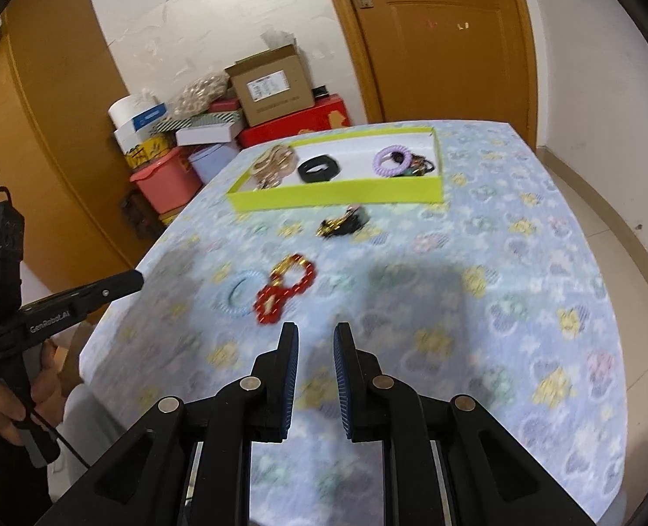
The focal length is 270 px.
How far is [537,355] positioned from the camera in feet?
0.431

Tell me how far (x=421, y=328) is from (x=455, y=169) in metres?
0.232

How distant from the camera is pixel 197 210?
1.375 ft

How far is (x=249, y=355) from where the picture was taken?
198 mm

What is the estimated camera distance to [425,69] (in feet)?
2.632

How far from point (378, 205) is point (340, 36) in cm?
91.4

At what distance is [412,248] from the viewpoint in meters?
0.231

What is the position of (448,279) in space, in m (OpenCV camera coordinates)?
(0.100, 0.013, 0.198)

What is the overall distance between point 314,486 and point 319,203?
281 mm

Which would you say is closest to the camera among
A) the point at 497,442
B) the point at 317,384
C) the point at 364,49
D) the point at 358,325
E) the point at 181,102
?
the point at 497,442

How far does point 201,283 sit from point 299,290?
0.409 ft

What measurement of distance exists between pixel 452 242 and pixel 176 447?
241mm

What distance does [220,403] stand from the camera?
65 millimetres

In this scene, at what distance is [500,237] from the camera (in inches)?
8.23

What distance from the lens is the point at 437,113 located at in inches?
36.97

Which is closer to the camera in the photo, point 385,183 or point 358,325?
point 358,325

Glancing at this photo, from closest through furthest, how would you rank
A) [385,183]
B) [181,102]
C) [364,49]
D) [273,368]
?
[273,368], [385,183], [181,102], [364,49]

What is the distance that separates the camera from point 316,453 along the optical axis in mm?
135

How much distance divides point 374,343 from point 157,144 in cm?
99.5

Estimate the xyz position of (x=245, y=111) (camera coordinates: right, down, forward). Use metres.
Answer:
(-0.273, -0.536, 0.807)

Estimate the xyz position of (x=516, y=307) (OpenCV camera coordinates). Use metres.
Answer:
(0.144, 0.033, 0.161)

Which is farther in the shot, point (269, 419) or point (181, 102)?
point (181, 102)

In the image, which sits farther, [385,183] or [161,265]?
[161,265]
